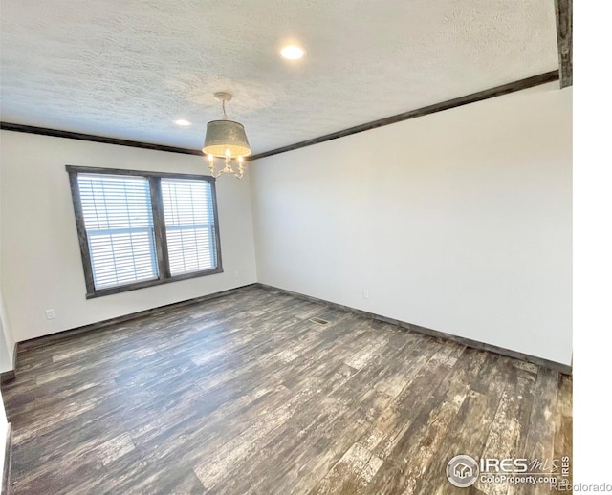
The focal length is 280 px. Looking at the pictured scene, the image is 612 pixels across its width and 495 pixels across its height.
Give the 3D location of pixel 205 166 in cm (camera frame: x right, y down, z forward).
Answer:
(-176, -141, 483)

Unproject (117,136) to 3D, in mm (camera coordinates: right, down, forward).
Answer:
(-2537, -1496, 3715)

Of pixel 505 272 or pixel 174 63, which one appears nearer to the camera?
pixel 174 63

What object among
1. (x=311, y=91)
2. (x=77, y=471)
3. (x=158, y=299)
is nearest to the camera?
(x=77, y=471)

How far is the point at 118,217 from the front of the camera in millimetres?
3969

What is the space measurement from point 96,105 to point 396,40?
276 centimetres

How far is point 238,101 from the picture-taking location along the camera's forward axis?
2.71 metres

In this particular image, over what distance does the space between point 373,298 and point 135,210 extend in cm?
372

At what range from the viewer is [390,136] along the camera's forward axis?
333 cm

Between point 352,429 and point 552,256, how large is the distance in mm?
2248

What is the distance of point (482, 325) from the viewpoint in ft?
9.44

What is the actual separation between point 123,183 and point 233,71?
2.84m

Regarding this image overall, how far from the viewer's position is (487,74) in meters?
2.29

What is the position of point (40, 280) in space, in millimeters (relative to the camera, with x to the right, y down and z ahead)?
(-3234, 402, 3371)

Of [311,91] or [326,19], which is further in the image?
[311,91]

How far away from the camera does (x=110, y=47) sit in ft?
5.87

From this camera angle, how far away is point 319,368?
106 inches

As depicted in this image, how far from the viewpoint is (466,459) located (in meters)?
1.67

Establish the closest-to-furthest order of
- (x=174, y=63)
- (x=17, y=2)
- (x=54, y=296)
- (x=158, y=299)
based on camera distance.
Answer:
(x=17, y=2) → (x=174, y=63) → (x=54, y=296) → (x=158, y=299)

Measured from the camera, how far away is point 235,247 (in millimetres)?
5344

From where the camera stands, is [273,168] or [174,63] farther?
[273,168]

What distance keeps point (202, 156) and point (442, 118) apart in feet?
12.2

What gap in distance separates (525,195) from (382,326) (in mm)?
2102
